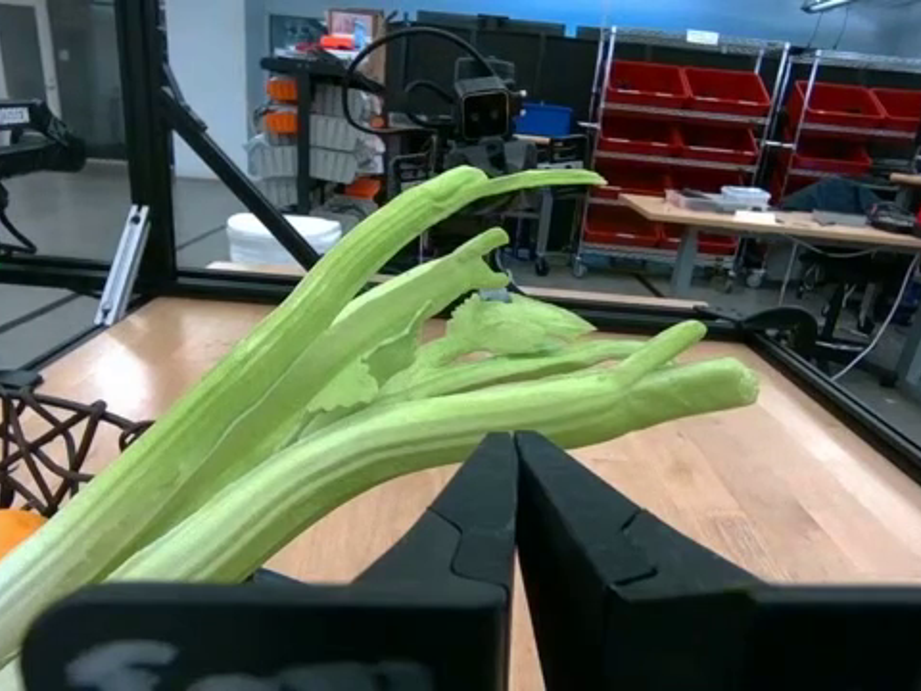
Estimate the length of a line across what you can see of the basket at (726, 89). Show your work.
True span ≈ 52.1 cm
Edges: (690, 89), (768, 94)
Span in pixels = √((768 - 690)² + (94 - 89)²) = 78 px
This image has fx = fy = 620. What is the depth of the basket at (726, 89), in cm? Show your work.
Distance = focal length · true span / span in pixels = 620 · 52.1 / 78 = 414.1 cm
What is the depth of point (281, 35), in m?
4.609
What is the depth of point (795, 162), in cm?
427.7
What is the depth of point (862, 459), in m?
0.499
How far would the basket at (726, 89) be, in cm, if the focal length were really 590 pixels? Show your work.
Distance = focal length · true span / span in pixels = 590 · 52.1 / 78 = 394.1 cm
